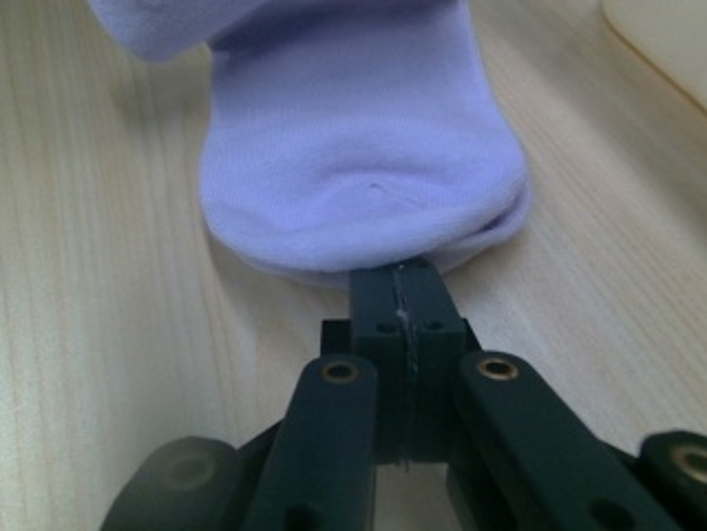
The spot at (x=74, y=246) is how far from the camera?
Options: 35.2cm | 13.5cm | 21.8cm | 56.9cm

13.5cm

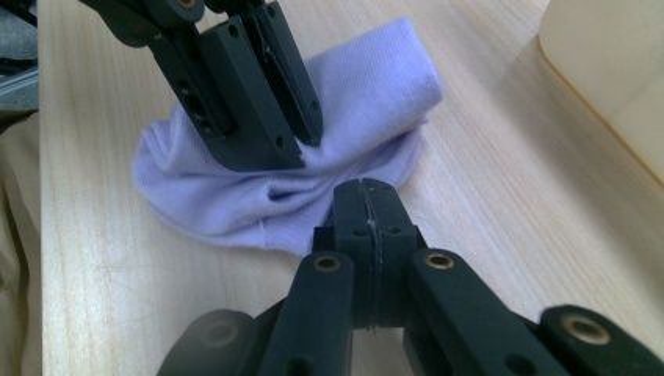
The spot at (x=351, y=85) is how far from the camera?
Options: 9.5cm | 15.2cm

9.5cm

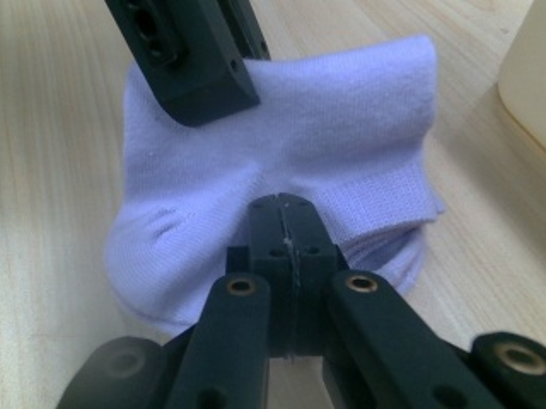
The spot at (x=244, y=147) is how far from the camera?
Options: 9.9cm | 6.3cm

9.9cm

